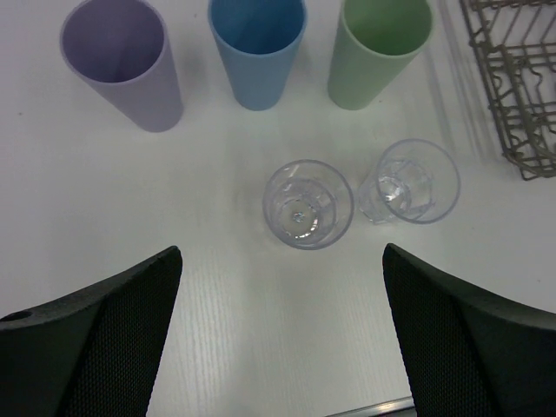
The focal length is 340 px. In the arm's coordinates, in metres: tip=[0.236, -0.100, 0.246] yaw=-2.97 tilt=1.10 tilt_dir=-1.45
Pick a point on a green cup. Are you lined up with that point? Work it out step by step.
Green cup: pixel (380, 35)
Where the gripper would land if it went straight down: (264, 272)
Offset right in the picture ≈ 0.122 m
Offset up in the picture ≈ 0.248 m
Picture right, in the arm's axes = (cos(yaw), sin(yaw)) = (cos(-2.97), sin(-2.97)) = (-0.985, -0.171)
Picture up, in the arm's axes = (-sin(yaw), cos(yaw)) = (0.171, -0.985)
Move = offset right × picture right + offset up × picture up = 0.122 × (-0.985, -0.171) + 0.248 × (0.171, -0.985) = (-0.078, -0.265) m
Target = tip + move = (0.236, -0.100) + (-0.078, -0.265) = (0.158, -0.365) m
Distance to move = √((-0.078)² + (-0.265)²) = 0.276 m
Lined up (within 0.02 m)? 0.276 ≥ 0.02, so no
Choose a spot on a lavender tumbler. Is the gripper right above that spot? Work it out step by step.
Lavender tumbler: pixel (115, 43)
Where the gripper would land if it went straight down: (264, 272)
Offset right in the picture ≈ -0.148 m
Offset up in the picture ≈ 0.216 m
Picture right, in the arm's axes = (cos(yaw), sin(yaw)) = (cos(-2.97), sin(-2.97)) = (-0.985, -0.171)
Picture up, in the arm's axes = (-sin(yaw), cos(yaw)) = (0.171, -0.985)
Move = offset right × picture right + offset up × picture up = -0.148 × (-0.985, -0.171) + 0.216 × (0.171, -0.985) = (0.183, -0.187) m
Target = tip + move = (0.236, -0.100) + (0.183, -0.187) = (0.419, -0.287) m
Distance to move = √(0.183² + (-0.187)²) = 0.262 m
Lined up (within 0.02 m)? 0.262 ≥ 0.02, so no
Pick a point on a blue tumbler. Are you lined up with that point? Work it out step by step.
Blue tumbler: pixel (257, 34)
Where the gripper would land if it went straight down: (264, 272)
Offset right in the picture ≈ -0.011 m
Offset up in the picture ≈ 0.248 m
Picture right, in the arm's axes = (cos(yaw), sin(yaw)) = (cos(-2.97), sin(-2.97)) = (-0.985, -0.171)
Picture up, in the arm's axes = (-sin(yaw), cos(yaw)) = (0.171, -0.985)
Move = offset right × picture right + offset up × picture up = -0.011 × (-0.985, -0.171) + 0.248 × (0.171, -0.985) = (0.053, -0.242) m
Target = tip + move = (0.236, -0.100) + (0.053, -0.242) = (0.289, -0.342) m
Distance to move = √(0.053² + (-0.242)²) = 0.248 m
Lined up (within 0.02 m)? 0.248 ≥ 0.02, so no
